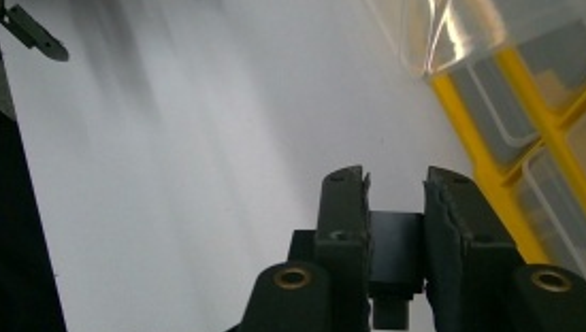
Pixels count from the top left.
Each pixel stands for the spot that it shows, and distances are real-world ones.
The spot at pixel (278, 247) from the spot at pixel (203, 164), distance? 88 mm
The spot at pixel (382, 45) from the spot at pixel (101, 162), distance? 243 mm
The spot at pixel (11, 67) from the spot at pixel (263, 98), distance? 216 mm
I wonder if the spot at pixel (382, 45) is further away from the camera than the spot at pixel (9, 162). no
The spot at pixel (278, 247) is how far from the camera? 338 mm
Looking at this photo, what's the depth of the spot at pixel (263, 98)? 379 mm
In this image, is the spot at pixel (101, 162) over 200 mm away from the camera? yes
